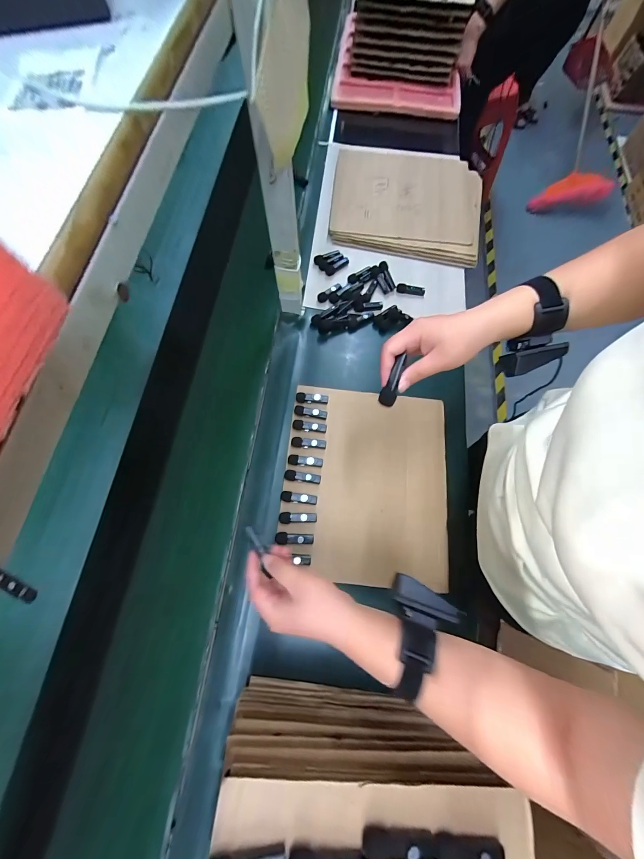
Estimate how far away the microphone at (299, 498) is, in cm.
54.2
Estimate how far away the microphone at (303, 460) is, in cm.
56.3
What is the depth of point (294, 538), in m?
0.519
